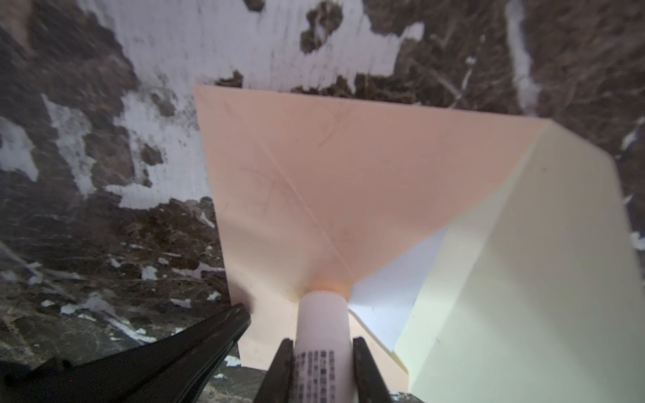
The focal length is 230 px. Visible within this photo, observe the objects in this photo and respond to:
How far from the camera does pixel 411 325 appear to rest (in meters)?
0.115

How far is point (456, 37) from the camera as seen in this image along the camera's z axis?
0.223 ft

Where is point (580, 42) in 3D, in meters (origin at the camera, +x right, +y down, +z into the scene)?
(0.078, -0.045, 0.068)

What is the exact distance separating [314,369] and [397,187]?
0.067 m

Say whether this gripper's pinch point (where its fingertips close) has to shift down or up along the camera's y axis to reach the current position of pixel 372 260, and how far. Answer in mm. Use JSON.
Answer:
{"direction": "up", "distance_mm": 27}

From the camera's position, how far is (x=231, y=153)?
0.278 feet

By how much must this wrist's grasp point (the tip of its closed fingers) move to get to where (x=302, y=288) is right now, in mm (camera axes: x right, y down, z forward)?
(-8, -12, 13)

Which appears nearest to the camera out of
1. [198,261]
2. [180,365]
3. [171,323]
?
[180,365]

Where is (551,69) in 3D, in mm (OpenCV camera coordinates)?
(73, -39, 71)

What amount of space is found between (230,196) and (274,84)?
4.4 cm

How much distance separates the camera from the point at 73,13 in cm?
6.8

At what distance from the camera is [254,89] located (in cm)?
7.6

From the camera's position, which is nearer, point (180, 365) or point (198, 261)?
point (180, 365)

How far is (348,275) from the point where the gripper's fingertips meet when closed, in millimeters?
25

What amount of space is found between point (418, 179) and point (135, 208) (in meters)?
0.118

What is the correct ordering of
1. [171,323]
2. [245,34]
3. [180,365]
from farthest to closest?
[171,323] → [180,365] → [245,34]

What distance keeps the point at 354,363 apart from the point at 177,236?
9.0 centimetres

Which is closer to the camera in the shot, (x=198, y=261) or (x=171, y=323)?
(x=198, y=261)

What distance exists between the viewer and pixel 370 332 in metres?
0.118

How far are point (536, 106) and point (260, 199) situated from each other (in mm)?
103

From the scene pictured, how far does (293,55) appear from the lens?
0.071m

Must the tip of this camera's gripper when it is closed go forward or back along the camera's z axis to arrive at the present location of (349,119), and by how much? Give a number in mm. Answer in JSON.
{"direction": "back", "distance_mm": 17}

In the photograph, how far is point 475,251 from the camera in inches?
3.70

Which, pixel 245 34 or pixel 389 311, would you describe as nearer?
pixel 245 34

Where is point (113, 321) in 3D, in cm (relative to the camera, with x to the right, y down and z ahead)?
(-12.3, 6.6, 13.4)

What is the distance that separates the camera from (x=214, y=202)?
9.5 cm

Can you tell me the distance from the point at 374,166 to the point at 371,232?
1.03 inches
